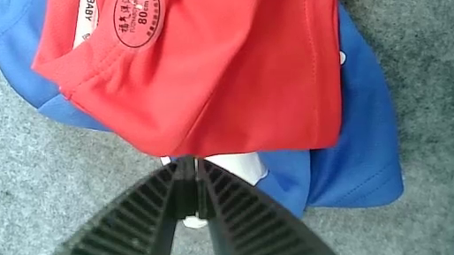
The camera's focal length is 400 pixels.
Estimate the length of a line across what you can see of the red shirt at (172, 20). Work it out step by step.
Real span ≈ 15.3 cm
Endpoints: (45, 20), (336, 20)
Span in pixels = 336 - 45 = 291 px
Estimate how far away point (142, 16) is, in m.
0.184
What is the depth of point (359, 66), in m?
0.227
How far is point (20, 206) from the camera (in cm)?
30.8
